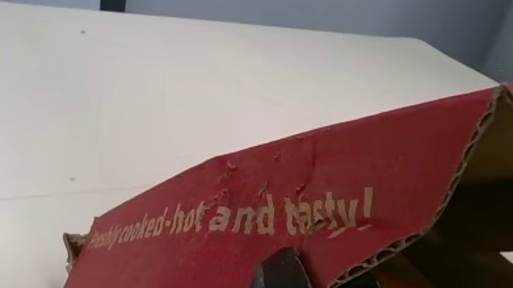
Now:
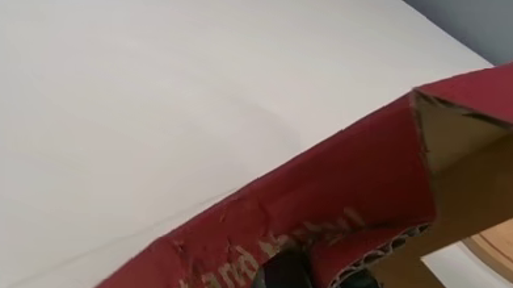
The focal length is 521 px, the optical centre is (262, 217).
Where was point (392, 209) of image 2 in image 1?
on the gripper
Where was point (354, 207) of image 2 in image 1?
on the gripper
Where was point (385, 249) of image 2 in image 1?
on the gripper
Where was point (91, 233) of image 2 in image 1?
hidden
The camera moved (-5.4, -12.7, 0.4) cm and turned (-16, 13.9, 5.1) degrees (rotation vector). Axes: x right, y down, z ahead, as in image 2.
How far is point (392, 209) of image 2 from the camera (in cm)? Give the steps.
Same point in image 1: it moves with the camera, so can't triangulate
Depth by eye: about 7.9 cm
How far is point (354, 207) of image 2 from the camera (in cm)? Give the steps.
Same point in image 1: it moves with the camera, so can't triangulate
Depth by eye: about 8.3 cm
